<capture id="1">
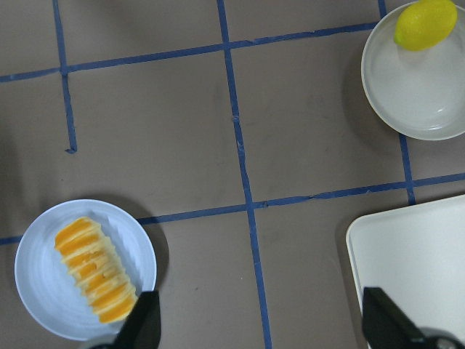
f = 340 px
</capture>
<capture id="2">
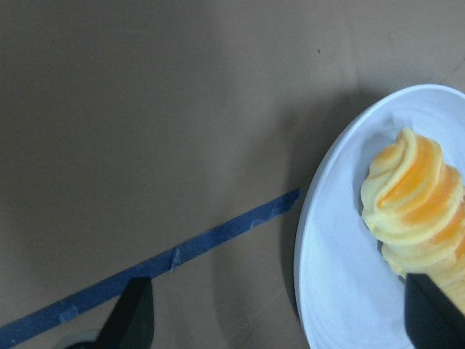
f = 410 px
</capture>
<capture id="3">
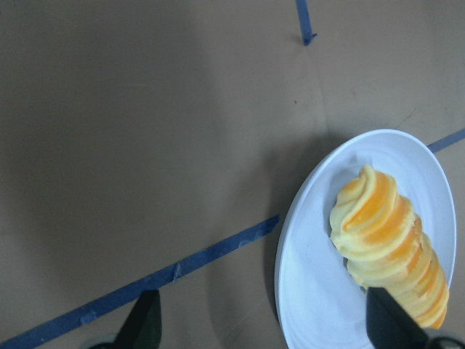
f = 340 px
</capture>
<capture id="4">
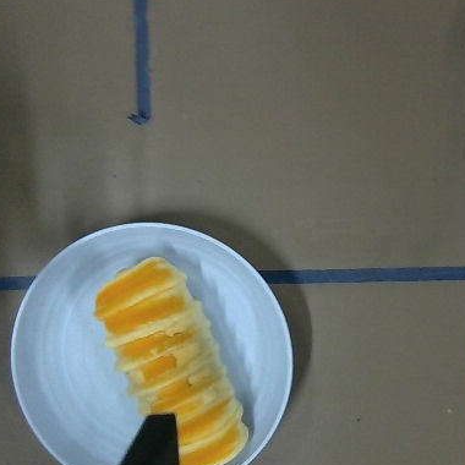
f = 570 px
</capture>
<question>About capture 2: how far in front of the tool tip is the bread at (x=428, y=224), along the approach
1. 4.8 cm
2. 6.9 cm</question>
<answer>2</answer>
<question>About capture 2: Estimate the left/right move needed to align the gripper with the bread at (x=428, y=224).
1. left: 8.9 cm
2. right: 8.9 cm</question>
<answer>2</answer>
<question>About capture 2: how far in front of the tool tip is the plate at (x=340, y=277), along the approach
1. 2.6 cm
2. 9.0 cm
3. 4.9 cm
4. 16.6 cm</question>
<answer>2</answer>
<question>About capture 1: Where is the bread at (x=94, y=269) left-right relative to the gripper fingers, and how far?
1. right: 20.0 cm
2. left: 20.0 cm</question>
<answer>2</answer>
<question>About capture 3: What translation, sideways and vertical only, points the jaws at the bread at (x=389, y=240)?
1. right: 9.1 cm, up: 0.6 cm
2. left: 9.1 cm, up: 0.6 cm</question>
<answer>1</answer>
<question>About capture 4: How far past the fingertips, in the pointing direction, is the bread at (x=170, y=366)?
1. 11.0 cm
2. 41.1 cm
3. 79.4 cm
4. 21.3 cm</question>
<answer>4</answer>
